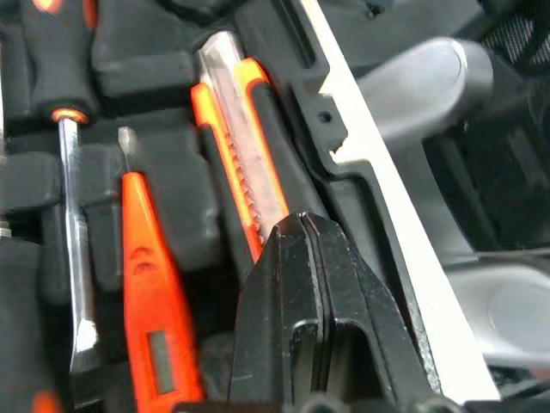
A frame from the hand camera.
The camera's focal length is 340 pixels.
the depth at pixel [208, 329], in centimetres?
10.8
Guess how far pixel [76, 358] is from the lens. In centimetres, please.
9.3
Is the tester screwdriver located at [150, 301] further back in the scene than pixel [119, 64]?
no
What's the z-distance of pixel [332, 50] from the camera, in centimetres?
16.6
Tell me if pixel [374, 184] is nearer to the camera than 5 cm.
no
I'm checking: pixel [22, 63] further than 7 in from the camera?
no
